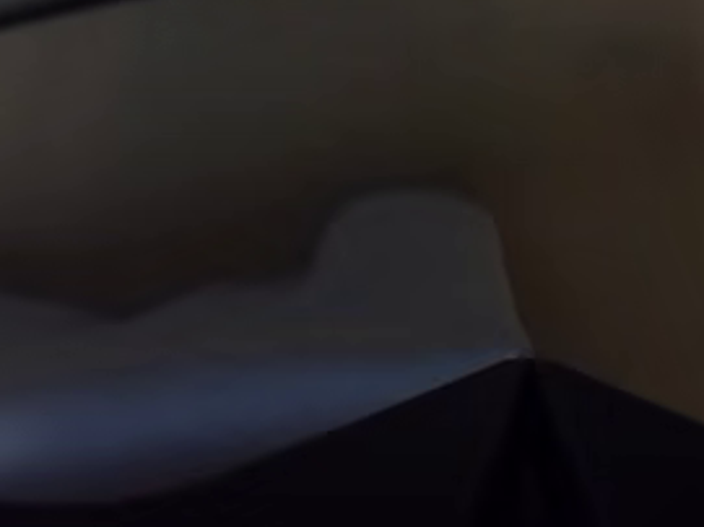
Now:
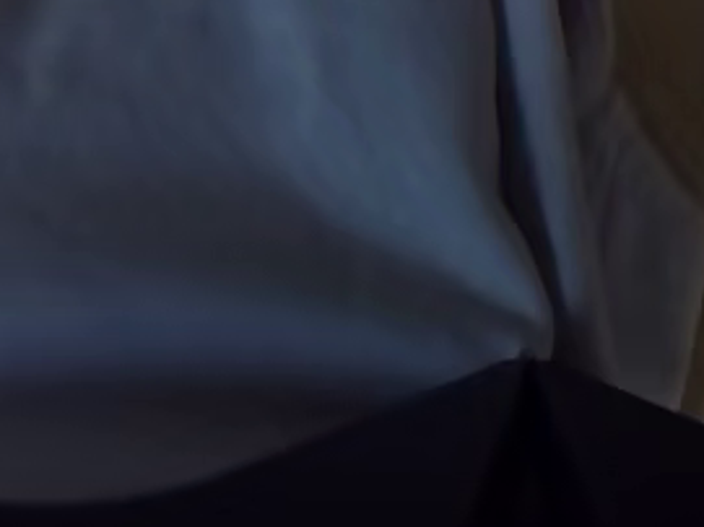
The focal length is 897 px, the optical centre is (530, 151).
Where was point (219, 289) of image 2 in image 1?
out of view
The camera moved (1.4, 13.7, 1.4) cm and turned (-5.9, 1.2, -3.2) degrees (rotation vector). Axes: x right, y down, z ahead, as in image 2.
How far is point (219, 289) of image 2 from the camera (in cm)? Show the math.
Same point in image 1: out of view, so can't triangulate
Estimated depth ~ 12.1 cm
